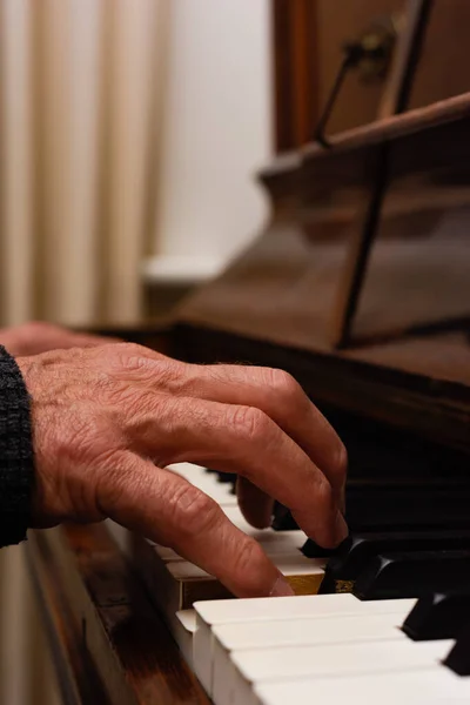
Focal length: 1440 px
Operator: Depth to the white piano key at (270, 615), please.
a) 16 centimeters
b) 33 centimeters
Robot: b
